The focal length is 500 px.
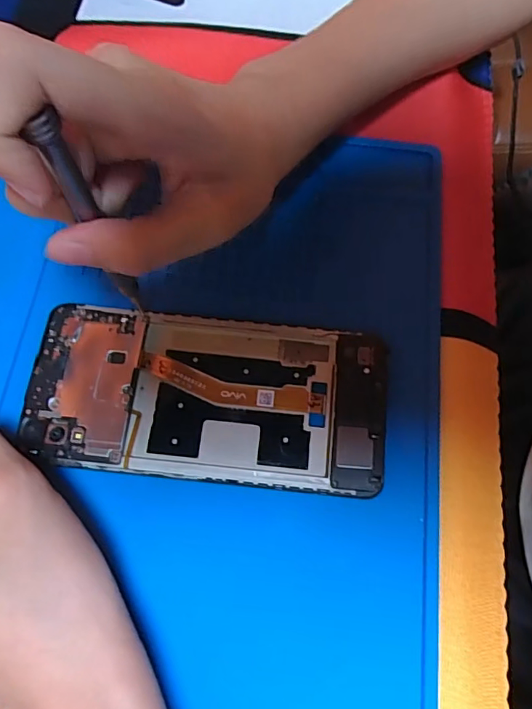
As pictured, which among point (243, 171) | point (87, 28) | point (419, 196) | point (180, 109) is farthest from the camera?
point (87, 28)

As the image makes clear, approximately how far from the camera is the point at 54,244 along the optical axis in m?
0.160

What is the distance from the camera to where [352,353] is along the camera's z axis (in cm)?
21.7

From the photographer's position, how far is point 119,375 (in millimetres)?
213

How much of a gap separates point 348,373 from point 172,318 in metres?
0.082

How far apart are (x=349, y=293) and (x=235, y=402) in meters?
0.074

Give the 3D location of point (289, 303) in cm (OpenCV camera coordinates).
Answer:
(1.1, -2.4, 23.4)

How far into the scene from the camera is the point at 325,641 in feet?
0.629

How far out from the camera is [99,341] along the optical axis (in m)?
0.218

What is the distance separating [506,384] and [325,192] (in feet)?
0.659

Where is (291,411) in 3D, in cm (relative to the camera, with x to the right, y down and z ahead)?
(1.1, 2.4, 21.3)

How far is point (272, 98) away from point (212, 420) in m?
0.137

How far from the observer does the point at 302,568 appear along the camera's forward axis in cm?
20.2

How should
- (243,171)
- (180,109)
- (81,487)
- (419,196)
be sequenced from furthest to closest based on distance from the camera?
(419,196) > (81,487) > (243,171) > (180,109)

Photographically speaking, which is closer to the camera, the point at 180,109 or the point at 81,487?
the point at 180,109

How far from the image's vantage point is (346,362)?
8.53 inches

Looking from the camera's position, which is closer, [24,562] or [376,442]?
[24,562]

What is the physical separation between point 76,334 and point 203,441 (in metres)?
0.074

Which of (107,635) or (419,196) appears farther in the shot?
(419,196)

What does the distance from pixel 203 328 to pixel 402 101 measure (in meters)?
0.174

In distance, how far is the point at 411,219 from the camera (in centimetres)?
24.8

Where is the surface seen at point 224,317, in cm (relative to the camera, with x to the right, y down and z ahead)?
(-1.9, -1.7, 22.8)

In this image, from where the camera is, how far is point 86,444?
0.667 ft
